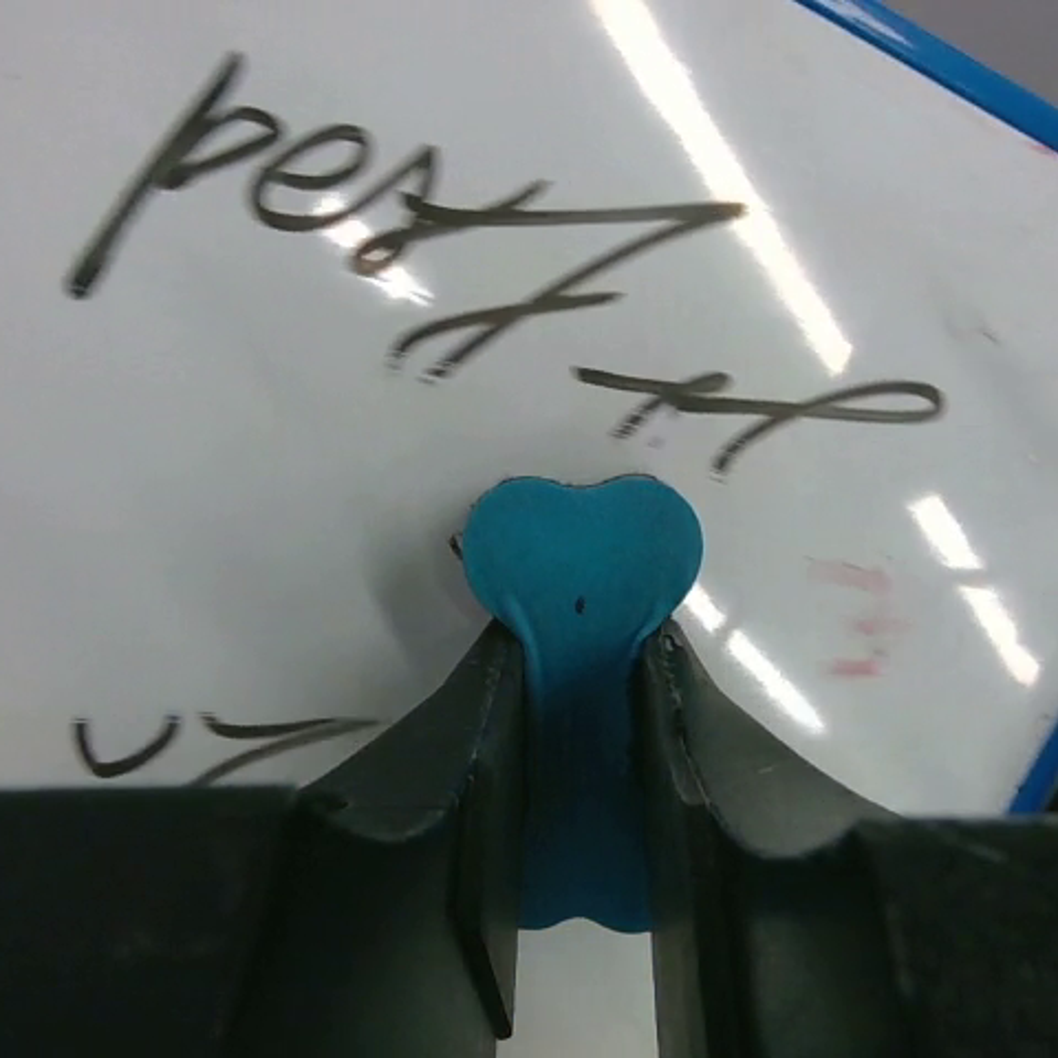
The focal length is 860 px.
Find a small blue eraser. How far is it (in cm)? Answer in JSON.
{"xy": [585, 571], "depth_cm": 12.7}
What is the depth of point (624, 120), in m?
0.140
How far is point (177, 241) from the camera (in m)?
0.136
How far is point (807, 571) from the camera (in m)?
0.160
